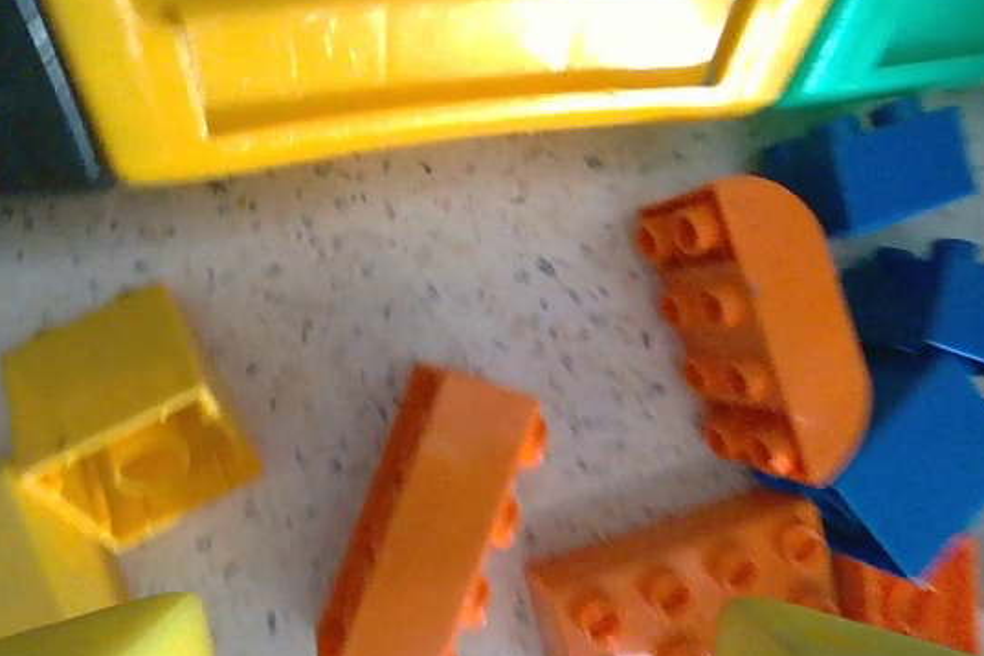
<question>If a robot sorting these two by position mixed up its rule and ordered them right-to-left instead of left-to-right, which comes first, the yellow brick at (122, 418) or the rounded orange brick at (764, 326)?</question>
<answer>the rounded orange brick</answer>
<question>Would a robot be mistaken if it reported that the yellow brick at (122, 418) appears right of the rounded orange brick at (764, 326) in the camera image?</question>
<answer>yes</answer>
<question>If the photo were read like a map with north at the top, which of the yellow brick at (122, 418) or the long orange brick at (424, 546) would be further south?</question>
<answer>the long orange brick</answer>
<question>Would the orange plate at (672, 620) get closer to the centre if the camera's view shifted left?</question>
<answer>no</answer>
